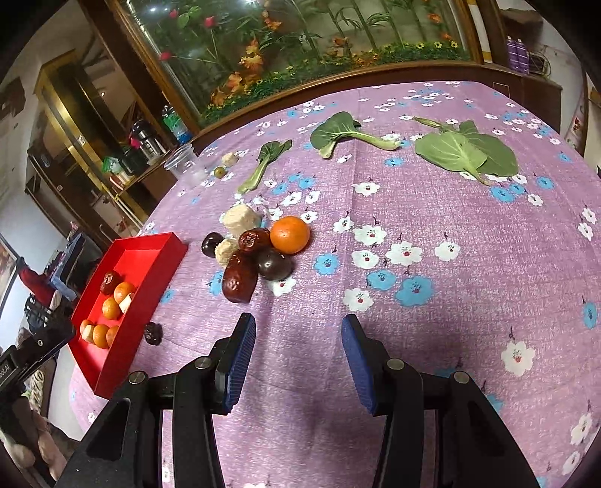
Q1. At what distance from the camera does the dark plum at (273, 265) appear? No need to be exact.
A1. 18 centimetres

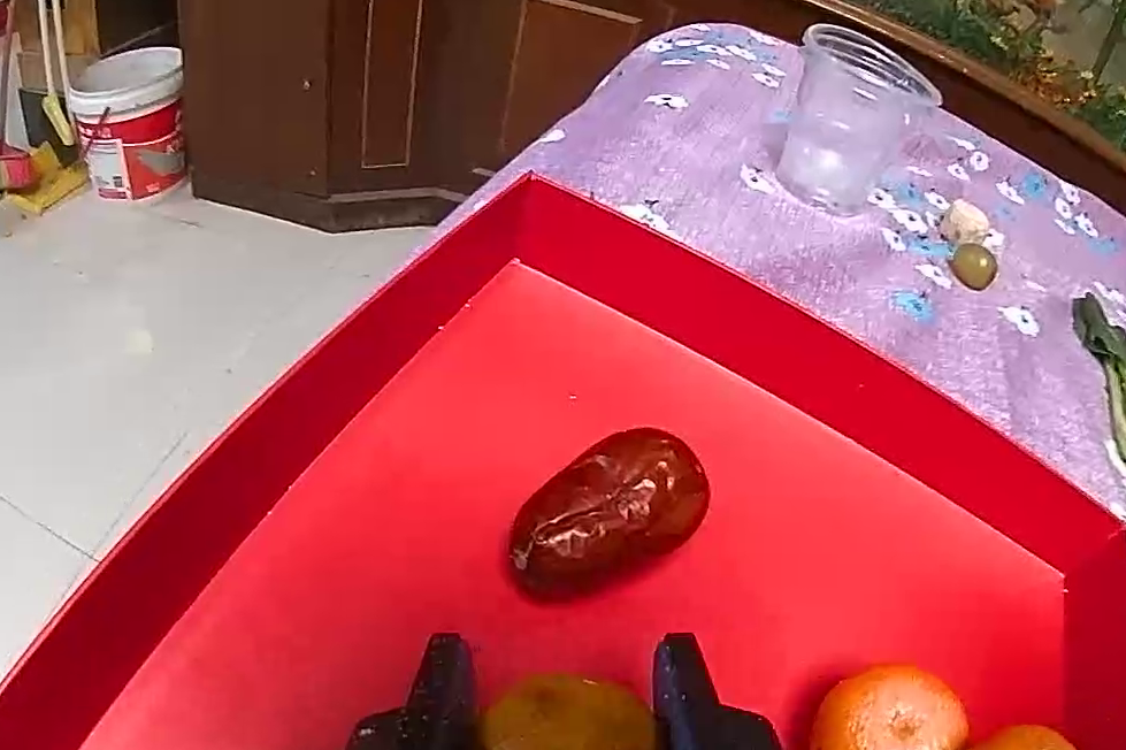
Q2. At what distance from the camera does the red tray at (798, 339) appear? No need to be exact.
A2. 20 centimetres

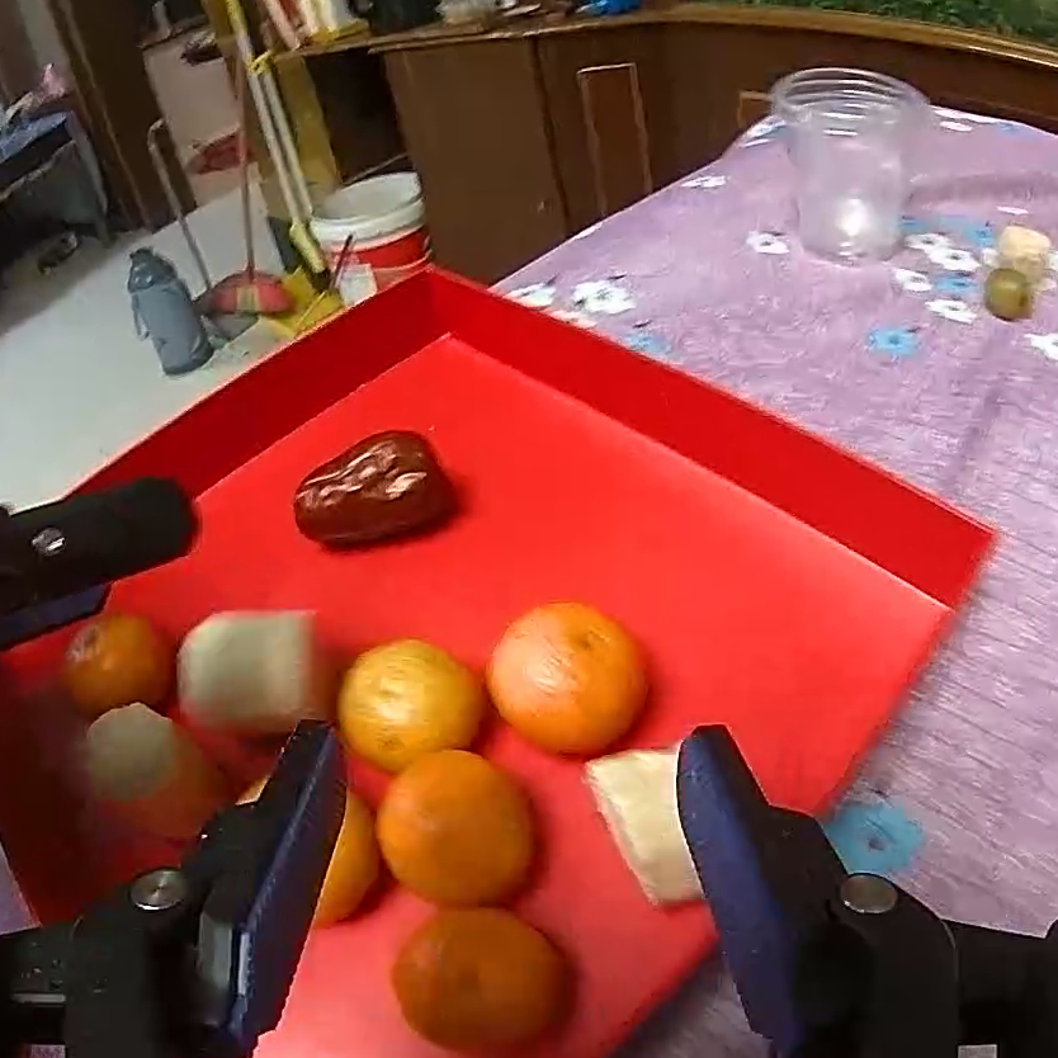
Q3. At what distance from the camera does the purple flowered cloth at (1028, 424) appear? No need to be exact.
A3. 24 centimetres

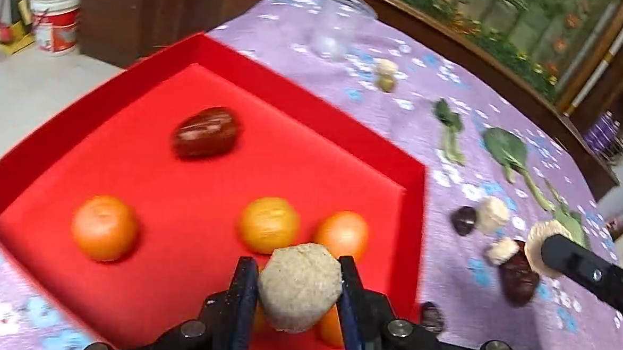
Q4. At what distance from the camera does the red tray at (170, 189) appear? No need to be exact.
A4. 19 centimetres

